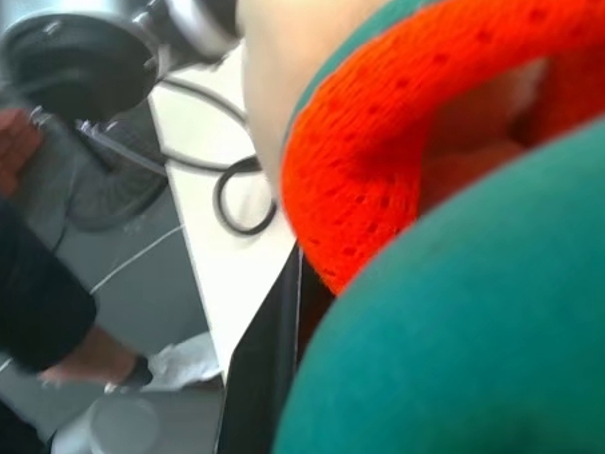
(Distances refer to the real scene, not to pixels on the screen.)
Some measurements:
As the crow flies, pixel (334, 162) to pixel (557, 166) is 0.02 m.
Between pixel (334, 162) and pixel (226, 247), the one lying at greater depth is pixel (226, 247).
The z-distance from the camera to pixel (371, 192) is 0.06 m.
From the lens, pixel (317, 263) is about 0.07 m away.
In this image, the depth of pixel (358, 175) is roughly 0.06 m.
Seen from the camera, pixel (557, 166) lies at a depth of 0.05 m.
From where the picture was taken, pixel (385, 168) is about 0.06 m away.
